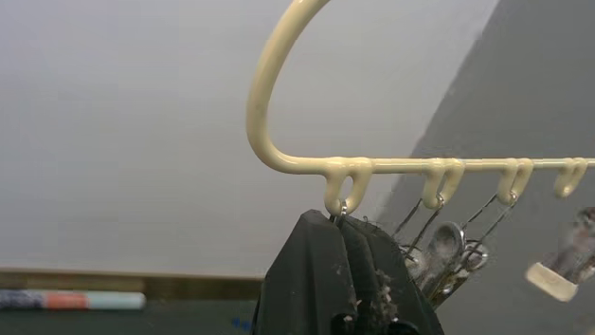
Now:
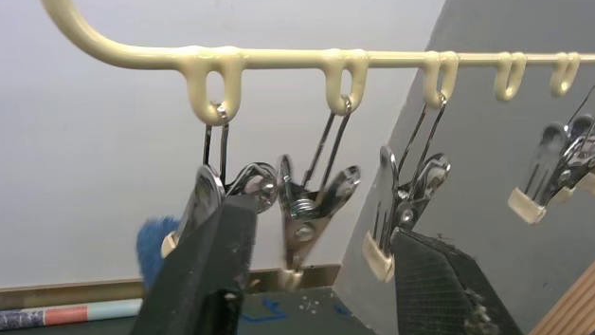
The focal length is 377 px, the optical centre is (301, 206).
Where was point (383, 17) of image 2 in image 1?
[413, 45]
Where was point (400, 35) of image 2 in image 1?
[427, 64]
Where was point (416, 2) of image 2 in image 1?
[446, 34]
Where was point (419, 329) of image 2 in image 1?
on the gripper
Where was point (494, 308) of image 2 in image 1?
on the gripper
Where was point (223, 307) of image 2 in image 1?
on the gripper
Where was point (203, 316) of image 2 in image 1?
on the gripper
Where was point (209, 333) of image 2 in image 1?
on the gripper
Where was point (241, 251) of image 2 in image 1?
on the gripper
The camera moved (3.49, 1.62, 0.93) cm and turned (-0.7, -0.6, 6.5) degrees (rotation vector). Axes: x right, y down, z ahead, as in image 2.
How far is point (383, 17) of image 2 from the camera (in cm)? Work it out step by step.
Same point in image 1: (413, 45)
Lens distortion: small
Corrected for the turn = (413, 45) rotated by (0.7, 0.6, -6.5) degrees = (399, 27)
Disparity in x = 399 − 383 = 16 px
Pixels from centre = 399 − 301 = 98 px
Depth = (focal length × move right − pixels from centre × move ahead) / disparity = (377 × 3.49 − 98 × 0.93) / 16 = (1315.73 − 91.14) / 16 = 1224.59 / 16 = 76.5 cm
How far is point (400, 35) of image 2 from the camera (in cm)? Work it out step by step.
Same point in image 1: (427, 64)
Lens distortion: small
Corrected for the turn = (427, 64) rotated by (0.7, 0.6, -6.5) degrees = (415, 45)
Disparity in x = 415 − 400 = 15 px
Pixels from centre = 415 − 301 = 114 px
Depth = (focal length × move right − pixels from centre × move ahead) / disparity = (377 × 3.49 − 114 × 0.93) / 15 = (1315.73 − 106.02) / 15 = 1209.71 / 15 = 80.6 cm
